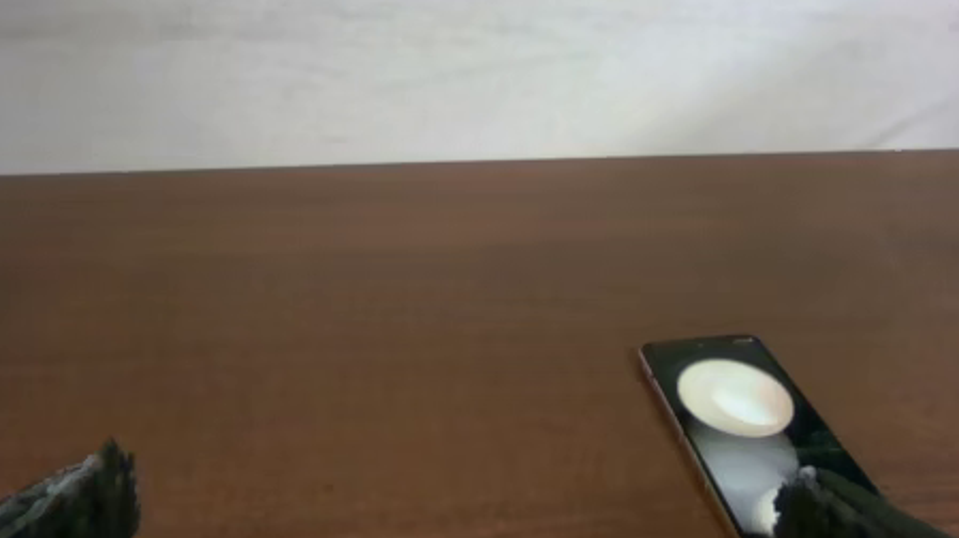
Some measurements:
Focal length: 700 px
Distance the end effector must still advance to draw even with the phone? Roughly is fine. Answer in a sentence.
Answer: It's 189 millimeters.
What's the horizontal offset of the phone from the tool tip in this view? Roughly is fine. Tell me briefly.
Answer: Should be 134 millimeters to the right.
